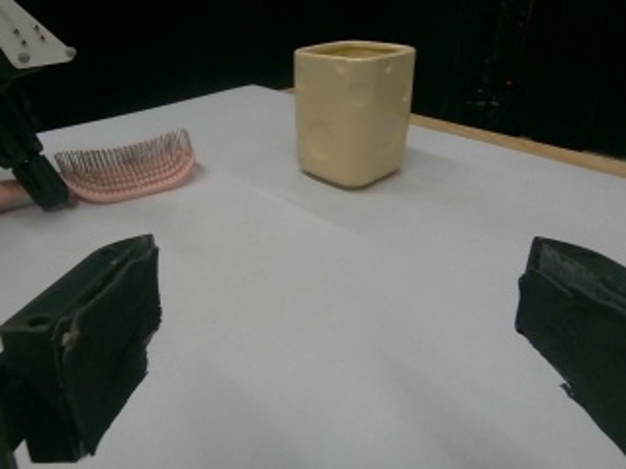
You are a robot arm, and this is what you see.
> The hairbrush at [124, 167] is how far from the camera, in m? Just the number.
0.396
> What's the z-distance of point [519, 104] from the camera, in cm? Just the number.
175.4
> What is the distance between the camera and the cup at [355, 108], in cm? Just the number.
33.0
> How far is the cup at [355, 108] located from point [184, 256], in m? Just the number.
0.170
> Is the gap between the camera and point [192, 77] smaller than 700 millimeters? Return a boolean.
false
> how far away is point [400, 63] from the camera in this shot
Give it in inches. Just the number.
13.2
